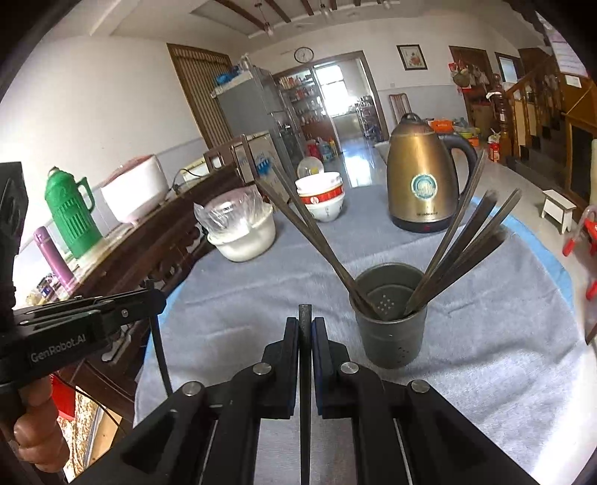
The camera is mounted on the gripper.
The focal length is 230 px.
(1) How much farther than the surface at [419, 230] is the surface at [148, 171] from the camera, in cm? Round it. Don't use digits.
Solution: twelve centimetres
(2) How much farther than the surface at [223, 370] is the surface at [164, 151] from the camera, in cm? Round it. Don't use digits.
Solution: one hundred thirty-one centimetres
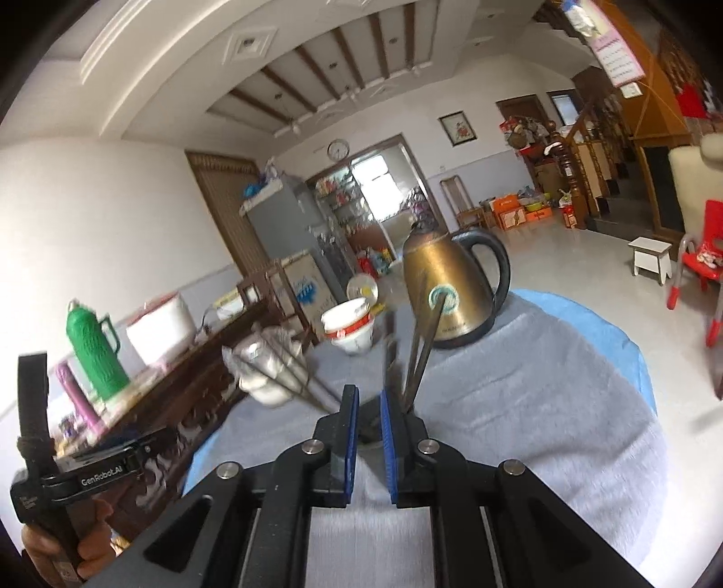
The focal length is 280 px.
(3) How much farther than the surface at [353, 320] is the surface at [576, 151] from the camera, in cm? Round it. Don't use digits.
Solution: one hundred seventeen centimetres
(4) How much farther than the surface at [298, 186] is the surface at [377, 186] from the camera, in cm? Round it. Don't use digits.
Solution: one hundred thirty-one centimetres
